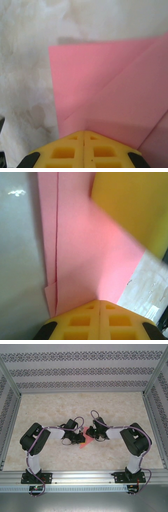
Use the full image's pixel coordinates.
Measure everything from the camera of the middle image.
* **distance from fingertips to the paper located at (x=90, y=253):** 0.04 meters
